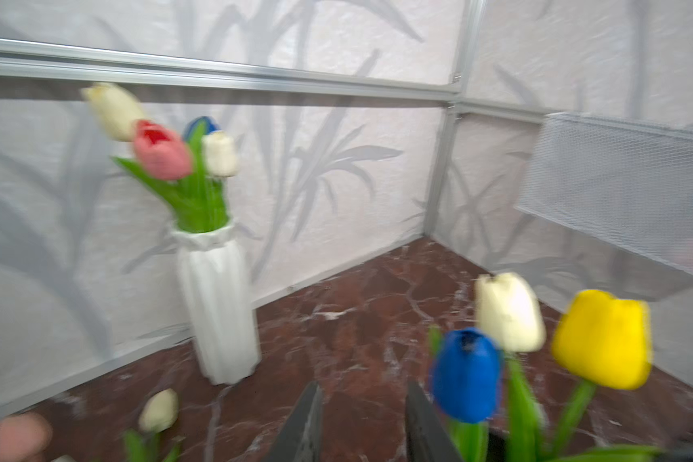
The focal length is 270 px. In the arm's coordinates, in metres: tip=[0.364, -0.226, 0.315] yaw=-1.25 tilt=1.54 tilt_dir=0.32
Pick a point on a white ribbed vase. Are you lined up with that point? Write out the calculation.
White ribbed vase: at (217, 311)
Going straight down, the gripper lands: below the image
Offset right in the image ≈ -0.167 m
Offset up in the image ≈ 0.208 m
Image right, in the arm's axes = (cos(yaw), sin(yaw)) = (cos(-1.25), sin(-1.25)) = (0.315, -0.949)
Image up, in the arm's axes = (-sin(yaw), cos(yaw)) = (0.949, 0.315)
Move = offset right * image right + offset up * image up = -0.167 * (0.315, -0.949) + 0.208 * (0.949, 0.315) = (0.145, 0.224) m
New position = tip + move = (0.364, -0.226) + (0.145, 0.224) = (0.509, -0.002) m
Distance to move = sqrt(0.145^2 + 0.224^2) = 0.267 m
Lined up (within 0.02 m)? 0.267 >= 0.02, so no
